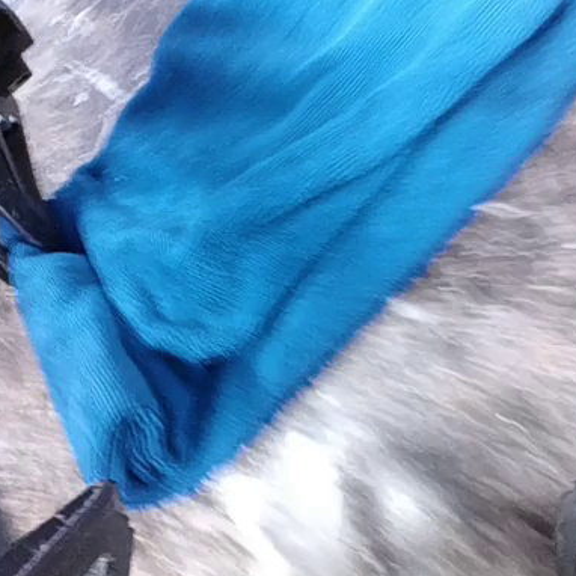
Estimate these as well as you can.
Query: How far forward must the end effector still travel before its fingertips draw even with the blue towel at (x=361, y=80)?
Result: 9.3cm in the pointing direction.
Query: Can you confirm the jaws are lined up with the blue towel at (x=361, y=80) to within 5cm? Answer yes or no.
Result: no
